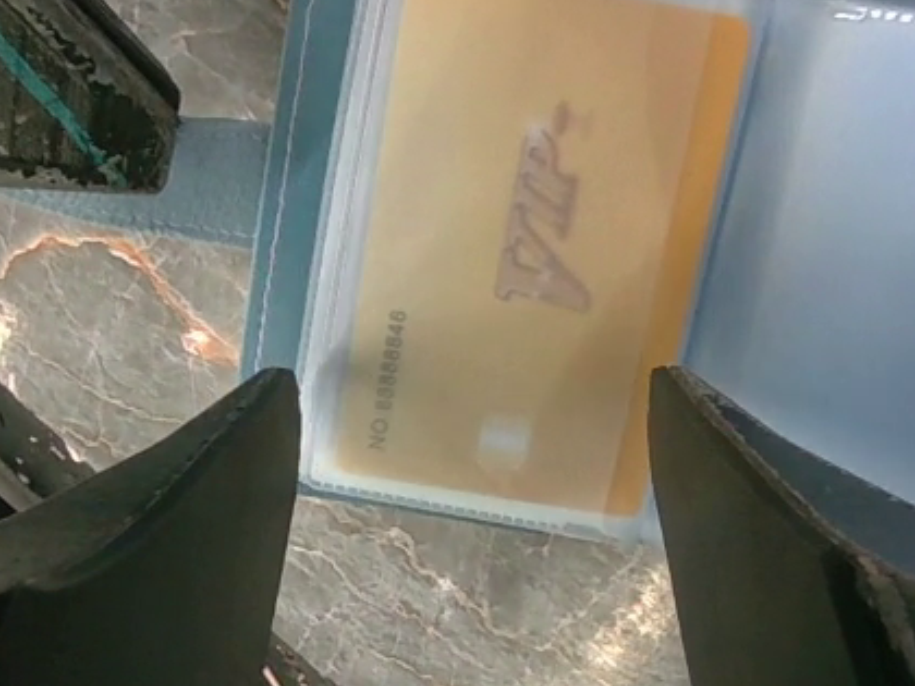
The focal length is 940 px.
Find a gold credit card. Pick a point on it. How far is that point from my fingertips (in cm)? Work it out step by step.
Where the fingertips would meet: at (473, 386), depth ≈ 14.9 cm
Gold credit card: at (530, 275), depth ≈ 15.5 cm
Ahead = object depth - fingertip depth = 15.5 - 14.9 = 0.6 cm
Right of the fingertips ≈ 0.9 cm
Down from the fingertips ≈ -1.8 cm
Straight-line distance = sqrt(ahead^2 + right^2 + down^2) = sqrt(0.6^2 + 0.9^2 + (-1.8)^2) = 2.1 cm
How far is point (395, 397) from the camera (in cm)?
16.1
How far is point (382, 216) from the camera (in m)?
0.152
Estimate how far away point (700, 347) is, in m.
0.158
